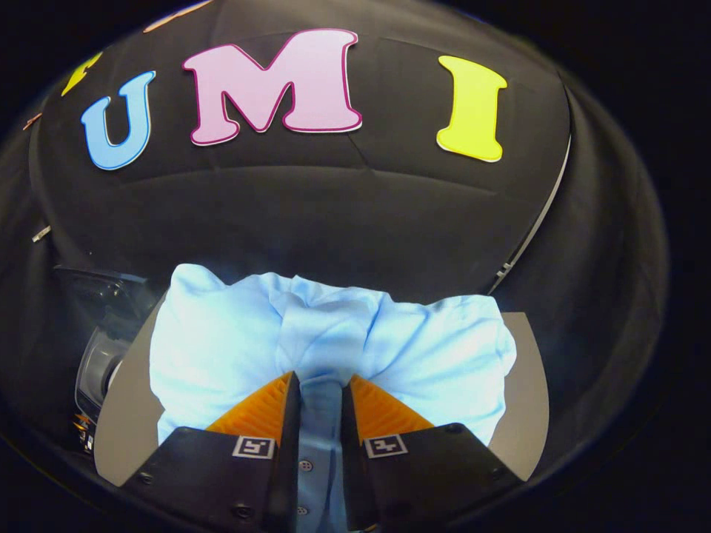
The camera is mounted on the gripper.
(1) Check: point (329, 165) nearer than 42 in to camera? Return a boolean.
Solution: true
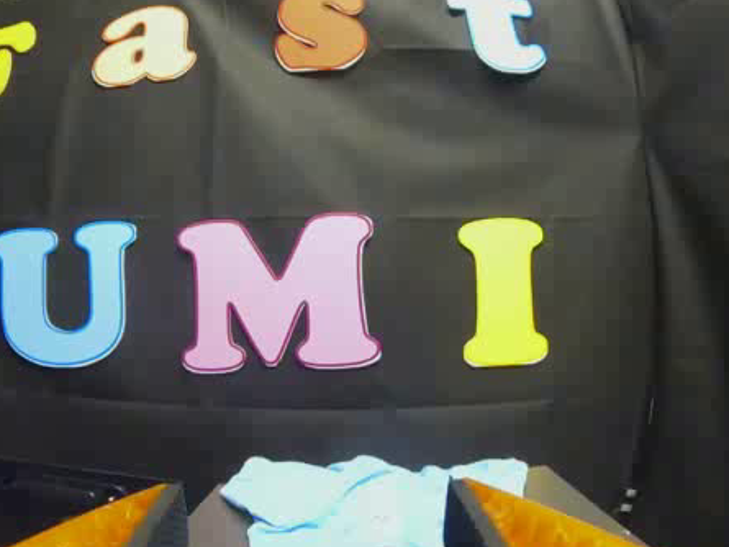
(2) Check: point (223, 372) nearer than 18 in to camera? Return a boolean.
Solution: false
